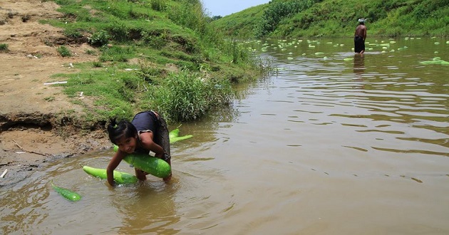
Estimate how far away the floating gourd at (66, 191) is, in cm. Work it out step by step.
Endpoints: (51, 185), (81, 198)
Actual size ≈ 31.5 cm
Apparent size = √((81 - 51)² + (198 - 185)²) = 33 px
Focal length ≈ 390 px
Depth = focal length × actual size / apparent size = 390 × 31.5 / 33 = 372.3 cm
